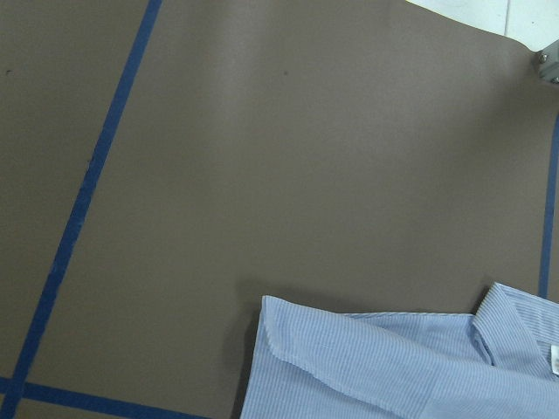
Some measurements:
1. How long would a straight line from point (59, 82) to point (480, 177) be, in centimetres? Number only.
36.3
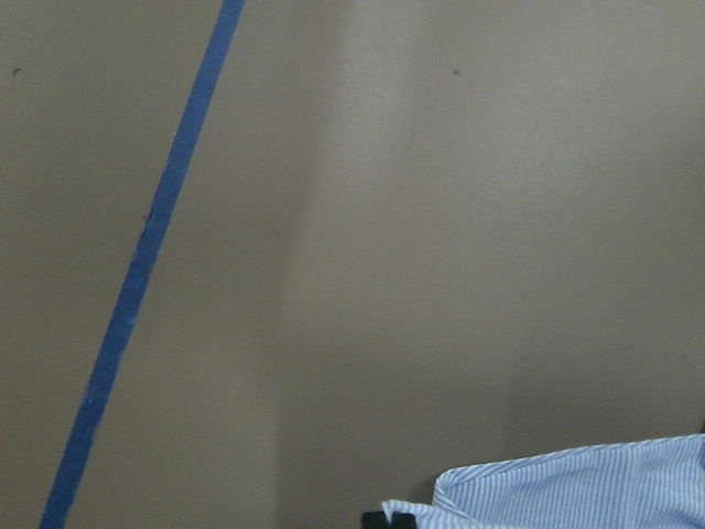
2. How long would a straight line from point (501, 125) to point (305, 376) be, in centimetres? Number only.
16.6
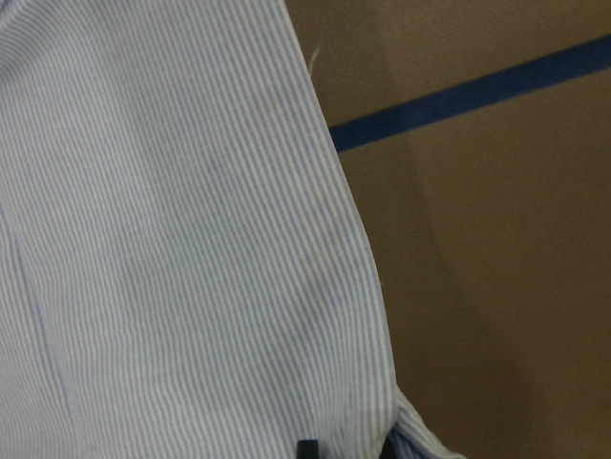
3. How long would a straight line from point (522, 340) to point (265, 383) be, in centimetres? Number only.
9.7
